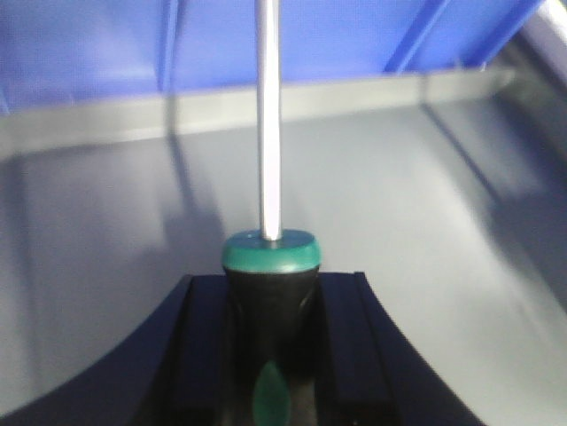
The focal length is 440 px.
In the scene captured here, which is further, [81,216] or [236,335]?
[81,216]

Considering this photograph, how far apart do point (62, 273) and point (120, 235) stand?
25mm

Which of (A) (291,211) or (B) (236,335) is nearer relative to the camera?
(B) (236,335)

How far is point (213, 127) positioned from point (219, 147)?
0.01 m

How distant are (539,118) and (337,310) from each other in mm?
269

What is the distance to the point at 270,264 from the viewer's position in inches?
3.80

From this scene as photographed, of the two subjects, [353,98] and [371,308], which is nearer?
[371,308]

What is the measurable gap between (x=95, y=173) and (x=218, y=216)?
56 millimetres

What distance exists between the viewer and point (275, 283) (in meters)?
0.10

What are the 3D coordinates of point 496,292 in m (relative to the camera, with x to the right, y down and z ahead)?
(0.108, 0.048, 0.212)

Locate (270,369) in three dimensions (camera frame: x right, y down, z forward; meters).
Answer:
(-0.001, 0.039, 0.097)

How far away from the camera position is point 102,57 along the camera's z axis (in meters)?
0.18

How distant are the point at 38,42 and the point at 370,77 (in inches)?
6.84

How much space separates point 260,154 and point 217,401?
0.06 m

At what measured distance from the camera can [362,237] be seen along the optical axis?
209 millimetres

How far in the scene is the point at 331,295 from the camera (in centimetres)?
10.0

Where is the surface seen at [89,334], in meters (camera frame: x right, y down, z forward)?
(-0.066, 0.050, 0.157)

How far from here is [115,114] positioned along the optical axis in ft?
0.65

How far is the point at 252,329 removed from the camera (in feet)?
0.32

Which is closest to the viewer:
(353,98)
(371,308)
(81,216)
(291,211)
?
(371,308)

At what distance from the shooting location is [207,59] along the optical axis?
0.20 meters

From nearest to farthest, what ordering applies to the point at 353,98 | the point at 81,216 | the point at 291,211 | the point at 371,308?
the point at 371,308 < the point at 81,216 < the point at 291,211 < the point at 353,98

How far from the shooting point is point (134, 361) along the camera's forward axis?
74 millimetres
